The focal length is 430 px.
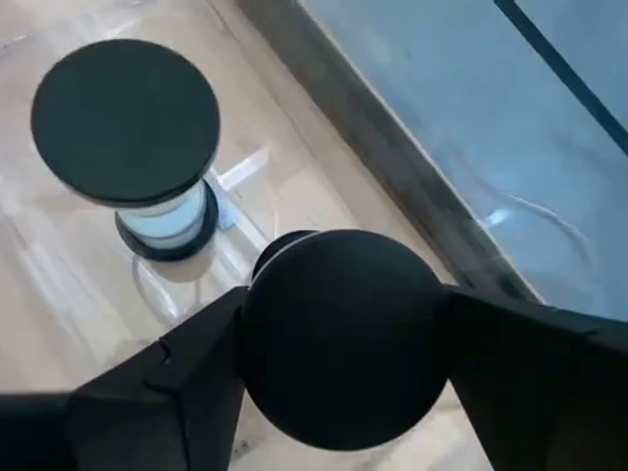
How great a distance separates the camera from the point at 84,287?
0.625 feet

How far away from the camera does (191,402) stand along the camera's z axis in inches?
2.47

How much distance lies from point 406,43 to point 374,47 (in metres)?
0.024

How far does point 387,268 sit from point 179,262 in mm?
136

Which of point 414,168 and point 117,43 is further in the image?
point 414,168

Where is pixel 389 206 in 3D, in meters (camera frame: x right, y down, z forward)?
(0.041, -0.016, 0.234)

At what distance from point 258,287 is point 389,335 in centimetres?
2.9

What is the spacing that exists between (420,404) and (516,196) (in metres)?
0.200

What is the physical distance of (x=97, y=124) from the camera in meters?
0.106

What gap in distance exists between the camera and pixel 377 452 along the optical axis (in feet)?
0.672

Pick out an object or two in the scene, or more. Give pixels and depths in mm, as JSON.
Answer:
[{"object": "dark round cylinder", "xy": [339, 336], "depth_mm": 88}]

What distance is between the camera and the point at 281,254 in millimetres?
89

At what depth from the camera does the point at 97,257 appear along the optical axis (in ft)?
0.638

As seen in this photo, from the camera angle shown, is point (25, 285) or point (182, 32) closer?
point (25, 285)

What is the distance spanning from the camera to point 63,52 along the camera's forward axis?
21.1 centimetres

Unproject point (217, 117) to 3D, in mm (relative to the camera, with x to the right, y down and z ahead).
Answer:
(-26, -32, 114)

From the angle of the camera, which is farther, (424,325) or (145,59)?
(145,59)

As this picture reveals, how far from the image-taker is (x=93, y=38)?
0.217m
